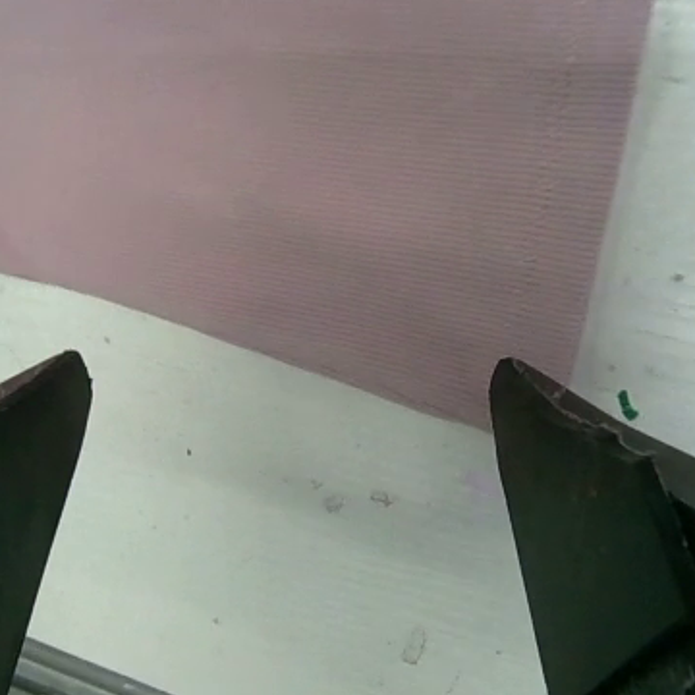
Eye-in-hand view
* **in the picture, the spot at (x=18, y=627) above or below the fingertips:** Below.
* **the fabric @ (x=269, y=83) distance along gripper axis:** 8 cm.
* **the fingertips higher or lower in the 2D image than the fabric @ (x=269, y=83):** Lower.
